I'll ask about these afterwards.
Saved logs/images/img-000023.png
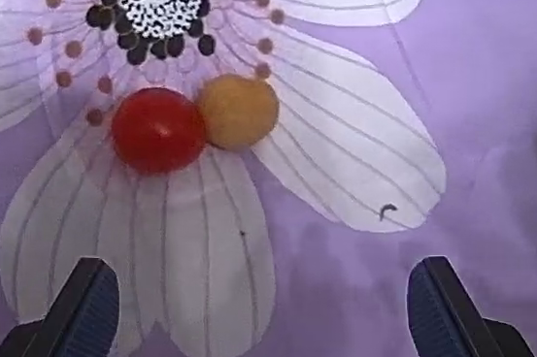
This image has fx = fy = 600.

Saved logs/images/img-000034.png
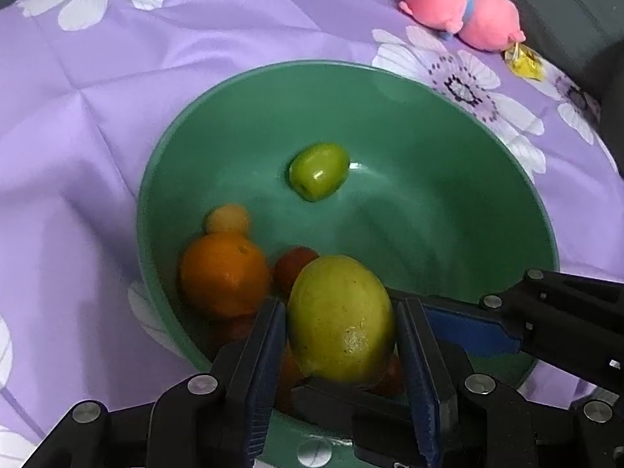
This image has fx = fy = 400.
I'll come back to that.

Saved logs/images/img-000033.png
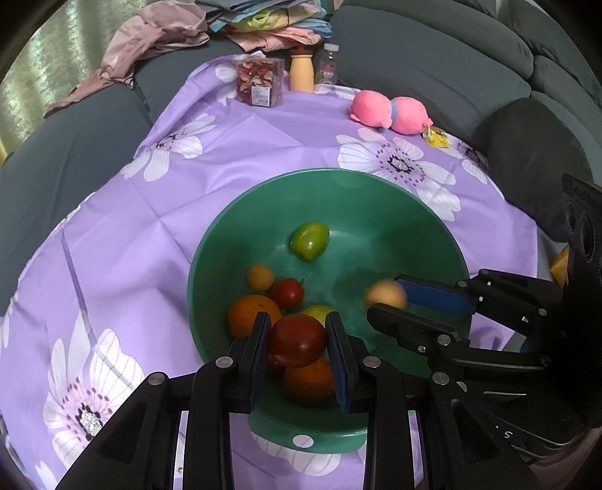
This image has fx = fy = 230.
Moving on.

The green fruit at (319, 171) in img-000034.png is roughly 0.041m across.
